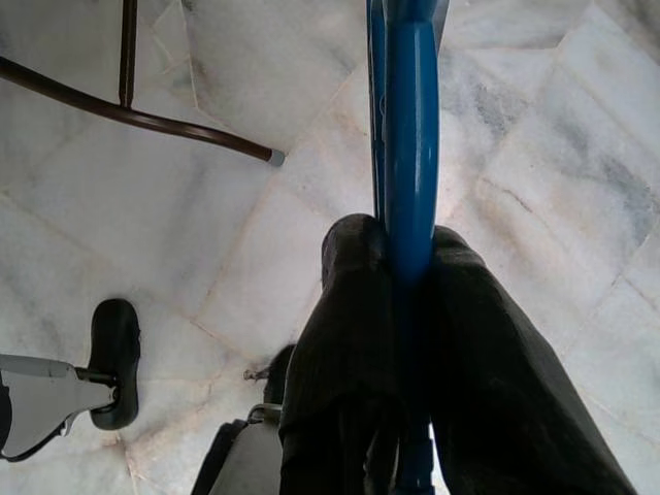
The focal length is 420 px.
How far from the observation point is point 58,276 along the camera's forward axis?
635 mm

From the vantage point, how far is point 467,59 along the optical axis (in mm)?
704

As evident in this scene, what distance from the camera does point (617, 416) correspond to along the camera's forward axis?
2.186ft

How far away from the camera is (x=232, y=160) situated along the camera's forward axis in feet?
2.16

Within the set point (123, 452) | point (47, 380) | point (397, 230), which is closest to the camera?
point (397, 230)

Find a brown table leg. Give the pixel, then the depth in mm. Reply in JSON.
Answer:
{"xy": [135, 114], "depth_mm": 532}

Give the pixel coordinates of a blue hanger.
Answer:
[411,114]

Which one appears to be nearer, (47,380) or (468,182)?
(47,380)

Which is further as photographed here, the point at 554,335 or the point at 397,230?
the point at 554,335

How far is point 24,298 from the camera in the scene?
630 millimetres

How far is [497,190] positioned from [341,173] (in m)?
0.26

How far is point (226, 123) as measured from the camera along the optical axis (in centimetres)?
66.6

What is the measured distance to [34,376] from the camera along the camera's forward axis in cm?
42.4

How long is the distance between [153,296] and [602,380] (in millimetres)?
725

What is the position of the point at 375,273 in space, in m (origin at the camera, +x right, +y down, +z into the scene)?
(0.007, 0.005, 0.070)

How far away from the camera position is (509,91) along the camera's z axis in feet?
2.31

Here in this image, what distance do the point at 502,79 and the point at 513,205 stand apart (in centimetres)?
21.6

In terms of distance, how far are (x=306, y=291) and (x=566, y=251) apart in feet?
1.42

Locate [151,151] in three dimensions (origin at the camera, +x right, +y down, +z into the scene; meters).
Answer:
(-0.288, -0.143, 0.656)
